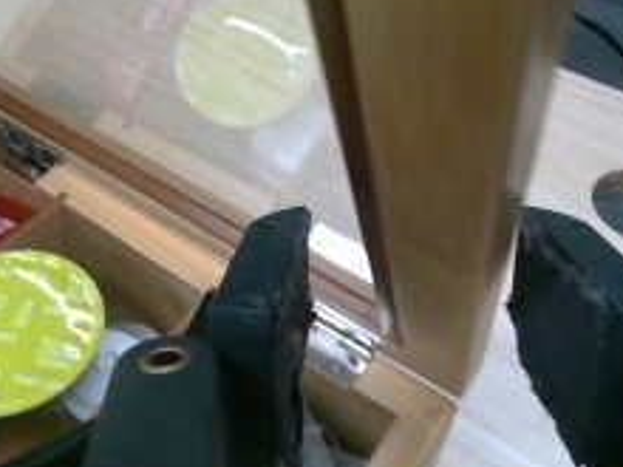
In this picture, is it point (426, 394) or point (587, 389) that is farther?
point (426, 394)

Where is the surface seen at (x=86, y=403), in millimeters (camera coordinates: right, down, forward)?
(-72, 55, 206)

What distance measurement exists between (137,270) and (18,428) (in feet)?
0.191

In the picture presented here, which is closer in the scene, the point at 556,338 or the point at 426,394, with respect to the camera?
the point at 556,338

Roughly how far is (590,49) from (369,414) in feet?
4.748

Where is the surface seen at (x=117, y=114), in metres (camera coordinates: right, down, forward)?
(-0.066, -0.041, 0.214)

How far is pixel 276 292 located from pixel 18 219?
0.648 feet

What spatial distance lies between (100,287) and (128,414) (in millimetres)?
194

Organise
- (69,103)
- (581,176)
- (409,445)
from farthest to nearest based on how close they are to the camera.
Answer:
(581,176) → (69,103) → (409,445)

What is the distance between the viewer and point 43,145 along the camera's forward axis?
0.233 meters

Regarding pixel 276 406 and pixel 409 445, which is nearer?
pixel 276 406

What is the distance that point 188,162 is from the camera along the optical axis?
0.675ft

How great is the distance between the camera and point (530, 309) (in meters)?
0.090

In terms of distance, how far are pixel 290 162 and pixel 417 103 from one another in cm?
12.5

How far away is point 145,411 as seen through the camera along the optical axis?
0.063 m

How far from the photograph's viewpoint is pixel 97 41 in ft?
0.671

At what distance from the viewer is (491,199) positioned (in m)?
0.070

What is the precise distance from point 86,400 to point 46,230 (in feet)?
0.195

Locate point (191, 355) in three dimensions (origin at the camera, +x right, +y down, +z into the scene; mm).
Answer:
(-13, 14, 71)

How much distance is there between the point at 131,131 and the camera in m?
0.214

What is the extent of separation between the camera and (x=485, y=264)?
0.278 ft

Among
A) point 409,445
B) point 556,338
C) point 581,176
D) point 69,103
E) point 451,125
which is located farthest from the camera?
point 581,176

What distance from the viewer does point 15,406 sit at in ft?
0.587
